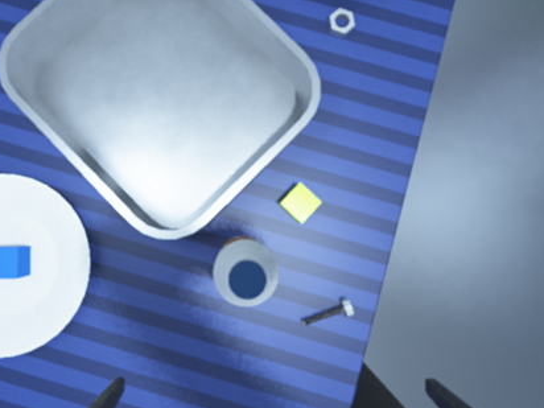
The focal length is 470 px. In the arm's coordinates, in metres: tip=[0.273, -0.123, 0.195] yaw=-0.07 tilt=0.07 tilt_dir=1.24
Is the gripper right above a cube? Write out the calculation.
Cube: at (300, 202)
Where the gripper would land: (251, 289)
Error right in the image ≈ 0.057 m
Error up in the image ≈ 0.071 m
Image right, in the arm's axes = (cos(yaw), sin(yaw)) = (cos(-0.07), sin(-0.07)) = (0.998, -0.070)
Image up, in the arm's axes = (-sin(yaw), cos(yaw)) = (0.070, 0.998)
Move = error right × image right + error up × image up = 0.057 × (0.998, -0.070) + 0.071 × (0.070, 0.998) = (0.062, 0.067) m
Goal = tip + move = (0.273, -0.123) + (0.062, 0.067) = (0.335, -0.056) m
Length of the move = √(0.062² + 0.067²) = 0.091 m
Lined up (within 0.02 m)? 0.091 ≥ 0.02, so no
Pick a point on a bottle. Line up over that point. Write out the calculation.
Bottle: at (246, 271)
Where the gripper would land: (251, 289)
Error right in the image ≈ -0.003 m
Error up in the image ≈ 0.014 m
Image right, in the arm's axes = (cos(yaw), sin(yaw)) = (cos(-0.07), sin(-0.07)) = (0.998, -0.070)
Image up, in the arm's axes = (-sin(yaw), cos(yaw)) = (0.070, 0.998)
Move = error right × image right + error up × image up = -0.003 × (0.998, -0.070) + 0.014 × (0.070, 0.998) = (-0.002, 0.014) m
Goal = tip + move = (0.273, -0.123) + (-0.002, 0.014) = (0.271, -0.109) m
Length of the move = √((-0.002)² + 0.014²) = 0.014 m
Lined up before moving (within 0.02 m)? 0.014 < 0.02, so yes
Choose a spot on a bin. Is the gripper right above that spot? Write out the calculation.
Bin: at (159, 79)
Where the gripper would land: (251, 289)
Error right in the image ≈ -0.096 m
Error up in the image ≈ 0.212 m
Image right, in the arm's axes = (cos(yaw), sin(yaw)) = (cos(-0.07), sin(-0.07)) = (0.998, -0.070)
Image up, in the arm's axes = (-sin(yaw), cos(yaw)) = (0.070, 0.998)
Move = error right × image right + error up × image up = -0.096 × (0.998, -0.070) + 0.212 × (0.070, 0.998) = (-0.081, 0.218) m
Goal = tip + move = (0.273, -0.123) + (-0.081, 0.218) = (0.192, 0.095) m
Length of the move = √((-0.081)² + 0.218²) = 0.233 m
Lined up (within 0.02 m)? 0.233 ≥ 0.02, so no
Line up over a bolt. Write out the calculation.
Bolt: at (330, 313)
Where the gripper would land: (251, 289)
Error right in the image ≈ 0.089 m
Error up in the image ≈ -0.047 m
Image right, in the arm's axes = (cos(yaw), sin(yaw)) = (cos(-0.07), sin(-0.07)) = (0.998, -0.070)
Image up, in the arm's axes = (-sin(yaw), cos(yaw)) = (0.070, 0.998)
Move = error right × image right + error up × image up = 0.089 × (0.998, -0.070) + (-0.047) × (0.070, 0.998) = (0.086, -0.053) m
Goal = tip + move = (0.273, -0.123) + (0.086, -0.053) = (0.359, -0.176) m
Length of the move = √(0.086² + (-0.053)²) = 0.101 m
Lined up before moving (within 0.02 m)? 0.101 ≥ 0.02, so no
